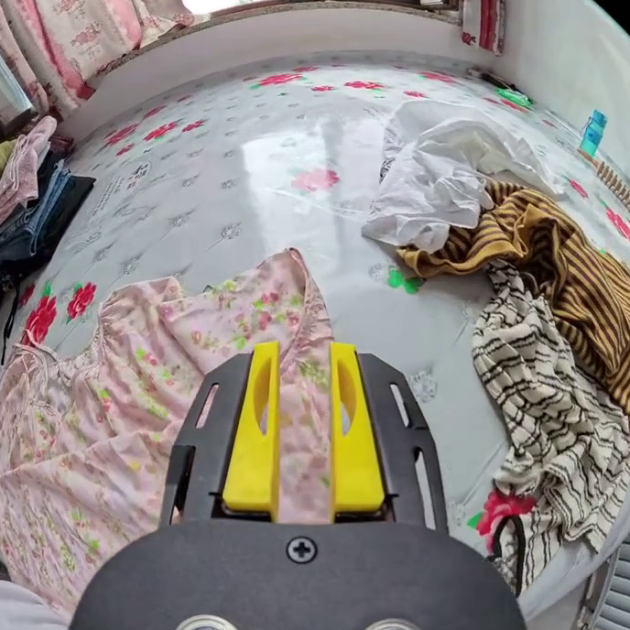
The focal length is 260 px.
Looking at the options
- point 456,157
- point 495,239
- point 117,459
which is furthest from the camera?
point 456,157

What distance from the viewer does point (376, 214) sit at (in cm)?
44.7

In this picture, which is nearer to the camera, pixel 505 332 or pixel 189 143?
pixel 505 332

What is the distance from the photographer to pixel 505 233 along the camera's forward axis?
1.320 feet

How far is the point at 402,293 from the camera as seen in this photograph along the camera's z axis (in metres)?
0.401

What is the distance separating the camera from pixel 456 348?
1.151ft

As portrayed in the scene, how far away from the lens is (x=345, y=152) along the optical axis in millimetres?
624

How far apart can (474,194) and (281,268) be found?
0.375 meters

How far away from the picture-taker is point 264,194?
55.2 centimetres

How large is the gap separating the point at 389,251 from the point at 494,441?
1.133 ft

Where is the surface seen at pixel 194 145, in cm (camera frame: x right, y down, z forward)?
(-41.6, -63.4, 77.3)

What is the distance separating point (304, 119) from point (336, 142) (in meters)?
0.235

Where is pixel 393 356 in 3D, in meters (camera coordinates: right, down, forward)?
(0.111, 0.056, 0.350)

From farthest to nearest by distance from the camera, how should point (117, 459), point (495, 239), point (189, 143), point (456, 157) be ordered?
point (189, 143) > point (456, 157) > point (495, 239) > point (117, 459)

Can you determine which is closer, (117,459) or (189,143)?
(117,459)

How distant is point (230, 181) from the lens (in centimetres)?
59.8

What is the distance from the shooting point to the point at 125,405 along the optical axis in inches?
12.74

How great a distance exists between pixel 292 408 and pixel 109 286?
20.22 inches

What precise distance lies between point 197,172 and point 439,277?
696 mm

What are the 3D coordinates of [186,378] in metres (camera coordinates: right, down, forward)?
(-0.191, 0.091, 0.343)

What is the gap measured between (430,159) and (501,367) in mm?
401

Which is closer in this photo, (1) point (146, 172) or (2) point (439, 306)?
(2) point (439, 306)

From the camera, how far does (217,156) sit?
69.0cm
